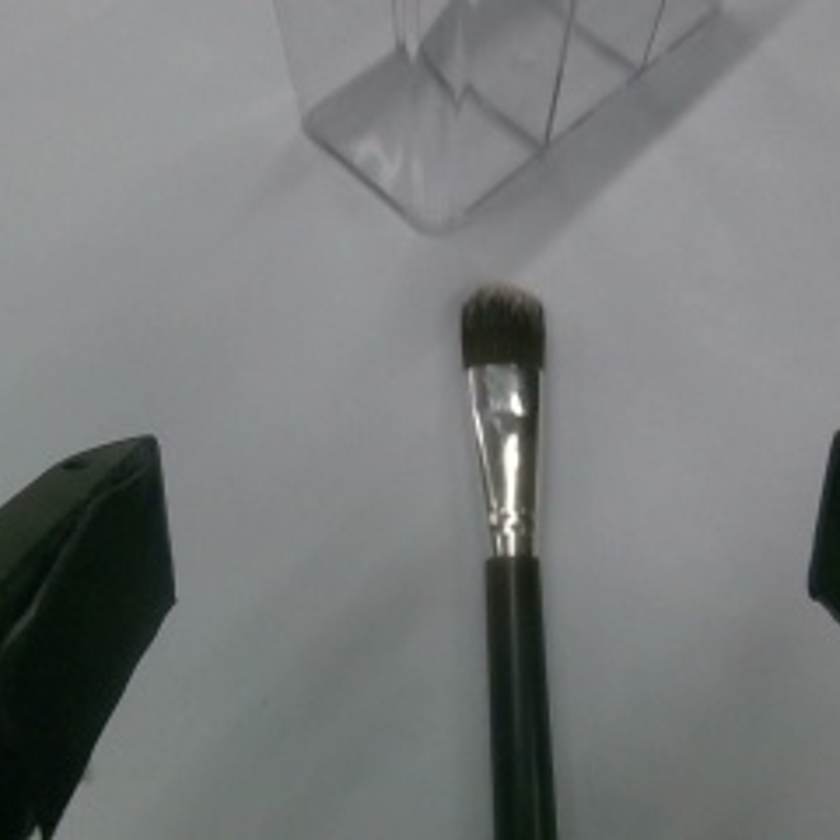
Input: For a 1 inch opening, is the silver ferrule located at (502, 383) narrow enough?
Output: Yes.
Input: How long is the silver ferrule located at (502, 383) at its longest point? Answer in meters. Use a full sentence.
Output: The estimated length of the silver ferrule located at (502, 383) is 0.044 meters.
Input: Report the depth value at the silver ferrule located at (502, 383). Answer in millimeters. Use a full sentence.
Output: Seen from the camera, the silver ferrule located at (502, 383) lies at a depth of 179 millimeters.
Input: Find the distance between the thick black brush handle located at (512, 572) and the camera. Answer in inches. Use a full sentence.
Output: The z-distance from the camera to the thick black brush handle located at (512, 572) is 6.3 inches.
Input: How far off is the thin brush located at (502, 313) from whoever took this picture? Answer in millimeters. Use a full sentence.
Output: The camera is separated from the thin brush located at (502, 313) by 182 millimeters.
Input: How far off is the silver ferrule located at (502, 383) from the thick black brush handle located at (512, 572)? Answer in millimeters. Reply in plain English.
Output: Straight-line distance, the thick black brush handle located at (512, 572) to the silver ferrule located at (502, 383): 45 millimeters.
